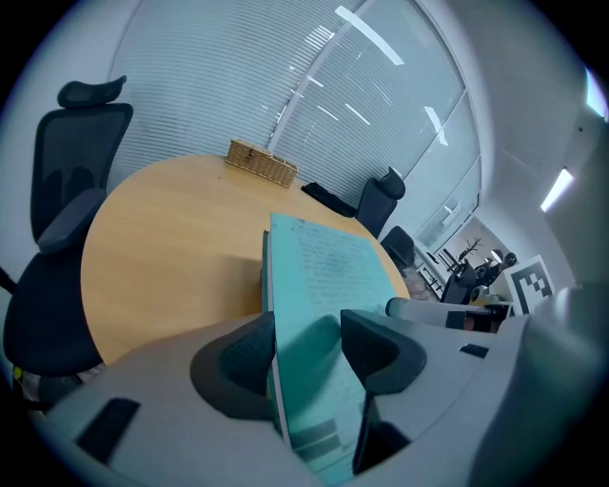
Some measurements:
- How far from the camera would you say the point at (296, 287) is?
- 11 centimetres
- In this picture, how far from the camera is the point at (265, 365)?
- 7 centimetres
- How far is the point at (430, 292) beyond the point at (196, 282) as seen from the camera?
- 271 centimetres
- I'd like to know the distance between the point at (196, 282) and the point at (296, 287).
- 15 centimetres
